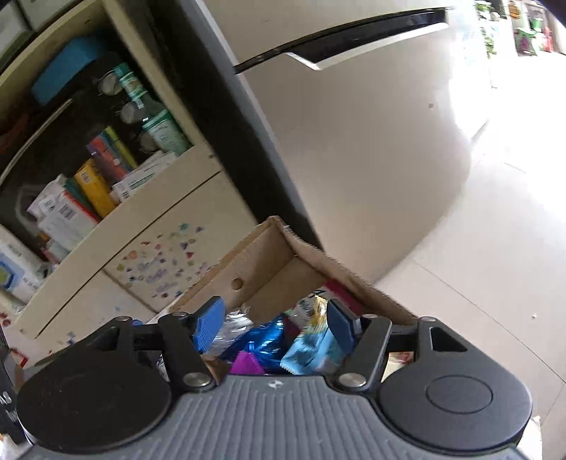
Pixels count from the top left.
less depth (the beige fridge located at column 354, row 142 vs the blue foil packet located at column 262, row 341) ... blue foil packet
the point at column 467, row 118 or the point at column 378, row 125 in front ... point at column 378, row 125
camera range to the point at column 90, row 309 (centimeters) ... 39.4
Distance (the beige fridge located at column 354, row 142, the point at column 90, row 309) (centimeters) ... 55.0
